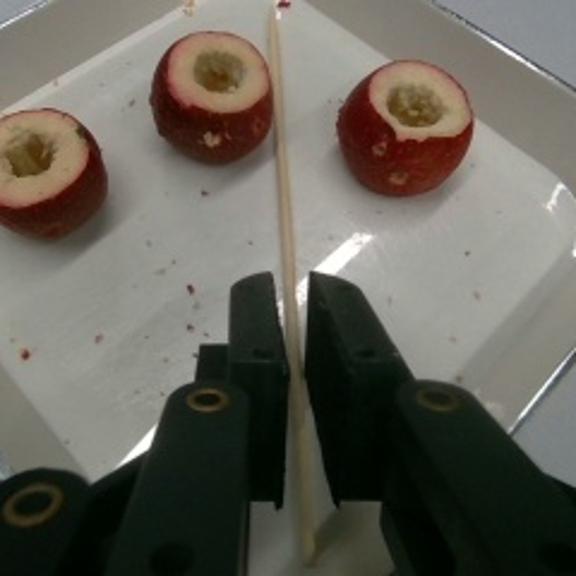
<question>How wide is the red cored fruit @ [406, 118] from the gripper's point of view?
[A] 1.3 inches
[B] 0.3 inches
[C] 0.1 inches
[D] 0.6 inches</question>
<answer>[A] 1.3 inches</answer>
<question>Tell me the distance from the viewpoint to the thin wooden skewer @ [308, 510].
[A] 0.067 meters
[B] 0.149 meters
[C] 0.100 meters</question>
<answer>[C] 0.100 meters</answer>
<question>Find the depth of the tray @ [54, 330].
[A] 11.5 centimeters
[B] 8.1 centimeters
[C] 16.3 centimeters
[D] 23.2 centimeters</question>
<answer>[A] 11.5 centimeters</answer>
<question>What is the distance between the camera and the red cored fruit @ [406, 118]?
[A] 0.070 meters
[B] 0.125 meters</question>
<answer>[B] 0.125 meters</answer>
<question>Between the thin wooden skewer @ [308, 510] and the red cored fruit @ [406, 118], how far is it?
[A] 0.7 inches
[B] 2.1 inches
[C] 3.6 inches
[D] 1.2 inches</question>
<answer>[C] 3.6 inches</answer>
